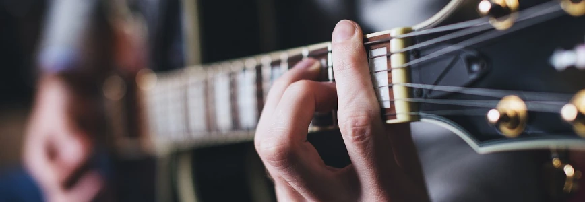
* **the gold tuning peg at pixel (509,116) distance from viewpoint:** 18.9 centimetres
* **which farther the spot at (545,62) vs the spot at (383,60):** The spot at (383,60)
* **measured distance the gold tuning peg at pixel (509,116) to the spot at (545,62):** 2.2 centimetres
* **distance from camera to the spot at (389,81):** 20.8 centimetres
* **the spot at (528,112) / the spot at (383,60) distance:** 5.6 centimetres
